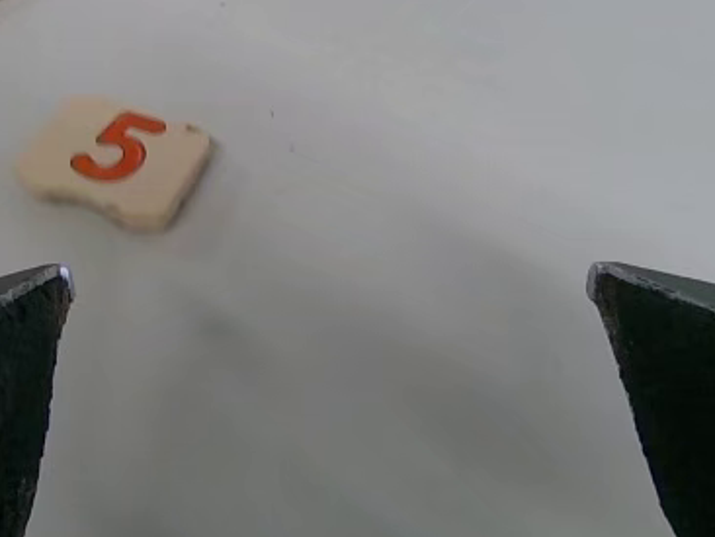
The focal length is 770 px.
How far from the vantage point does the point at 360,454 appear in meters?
0.128

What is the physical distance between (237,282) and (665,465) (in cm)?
8.1

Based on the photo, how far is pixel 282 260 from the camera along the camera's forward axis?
0.150 metres

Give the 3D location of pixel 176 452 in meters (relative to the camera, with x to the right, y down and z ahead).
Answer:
(-0.030, 0.030, 0.123)

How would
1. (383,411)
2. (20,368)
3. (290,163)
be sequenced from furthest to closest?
(290,163)
(383,411)
(20,368)

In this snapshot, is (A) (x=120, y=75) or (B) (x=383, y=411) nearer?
(B) (x=383, y=411)

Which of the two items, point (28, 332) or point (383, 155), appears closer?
point (28, 332)

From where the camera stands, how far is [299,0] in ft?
0.649

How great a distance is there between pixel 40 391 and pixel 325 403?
5.6cm

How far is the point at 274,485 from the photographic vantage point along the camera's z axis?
0.404 ft

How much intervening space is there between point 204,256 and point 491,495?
0.220ft

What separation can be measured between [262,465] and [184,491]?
13 mm

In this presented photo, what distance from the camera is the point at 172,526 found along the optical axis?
0.380 feet

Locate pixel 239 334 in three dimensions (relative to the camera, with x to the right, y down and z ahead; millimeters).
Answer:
(-22, 12, 139)

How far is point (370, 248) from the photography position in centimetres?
15.4

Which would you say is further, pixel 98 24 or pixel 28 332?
pixel 98 24

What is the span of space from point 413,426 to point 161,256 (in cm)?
5.7

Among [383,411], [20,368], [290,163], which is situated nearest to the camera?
[20,368]

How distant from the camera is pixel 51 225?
0.146m

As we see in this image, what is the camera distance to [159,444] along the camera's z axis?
12.4 centimetres

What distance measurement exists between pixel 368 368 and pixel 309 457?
20mm

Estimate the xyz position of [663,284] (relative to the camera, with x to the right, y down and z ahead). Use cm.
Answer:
(3.5, 0.2, 9.3)

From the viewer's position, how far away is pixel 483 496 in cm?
12.3
